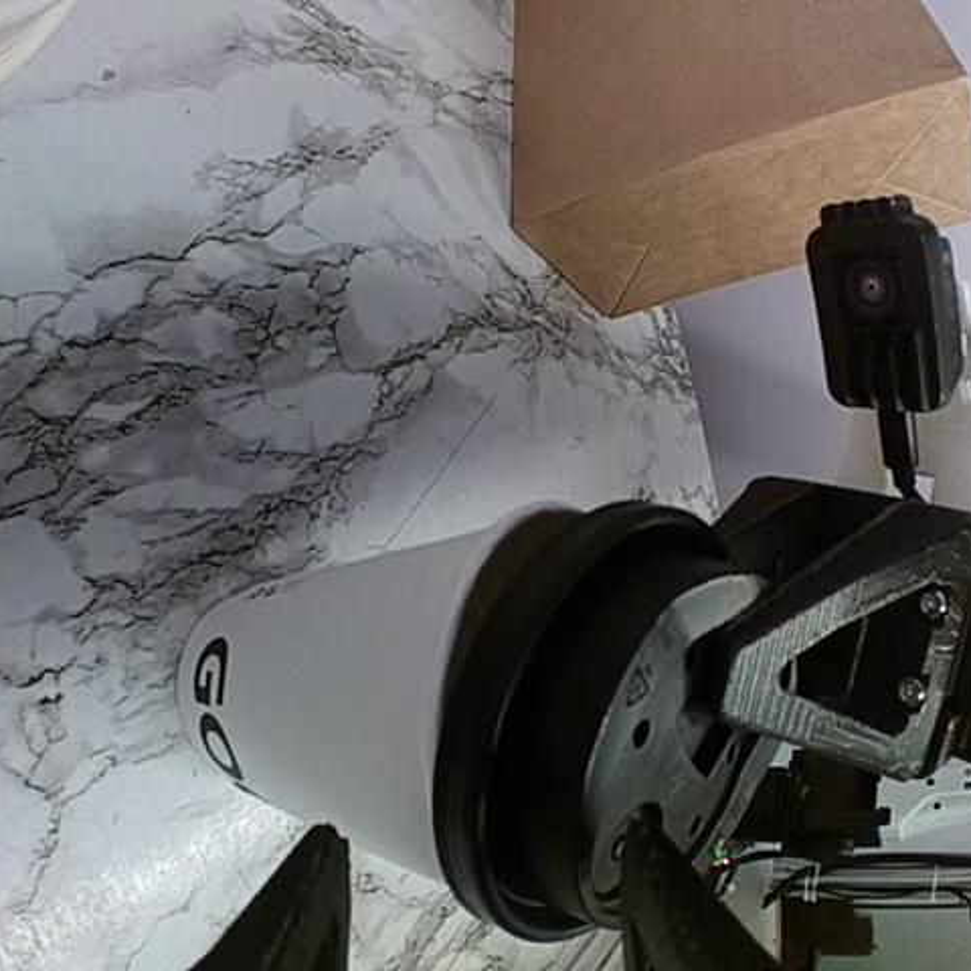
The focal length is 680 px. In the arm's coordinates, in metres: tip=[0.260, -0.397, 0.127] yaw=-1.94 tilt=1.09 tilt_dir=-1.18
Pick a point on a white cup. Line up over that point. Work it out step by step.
White cup: pixel (314, 676)
Going straight down, the gripper lands at: (469, 851)
Error right in the image ≈ 0.004 m
Error up in the image ≈ 0.026 m
Image right, in the arm's axes = (cos(yaw), sin(yaw)) = (cos(-1.94), sin(-1.94)) = (-0.361, -0.933)
Image up, in the arm's axes = (-sin(yaw), cos(yaw)) = (0.933, -0.361)
Move = error right · image right + error up · image up = 0.004 · (-0.361, -0.933) + 0.026 · (0.933, -0.361) = (0.023, -0.013) m
Goal = tip + move = (0.260, -0.397) + (0.023, -0.013) = (0.283, -0.410) m
Distance to move = √(0.023² + (-0.013)²) = 0.026 m
Lined up already (within 0.02 m)? 0.026 ≥ 0.02, so no
